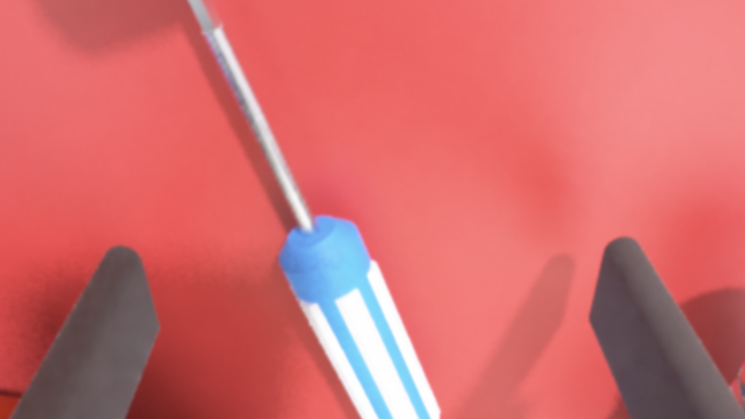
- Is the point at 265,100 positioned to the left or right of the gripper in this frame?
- Looks like left.
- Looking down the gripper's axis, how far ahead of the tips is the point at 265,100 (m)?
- About 0.012 m, forward only.
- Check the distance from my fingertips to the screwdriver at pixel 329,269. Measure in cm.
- Close to 0.9 cm.
